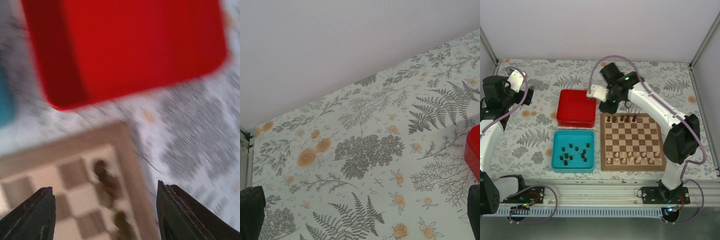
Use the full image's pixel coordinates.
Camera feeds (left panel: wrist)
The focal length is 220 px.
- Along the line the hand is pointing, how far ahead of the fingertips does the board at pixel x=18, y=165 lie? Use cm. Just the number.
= 10.6
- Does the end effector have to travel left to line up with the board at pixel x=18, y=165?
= yes
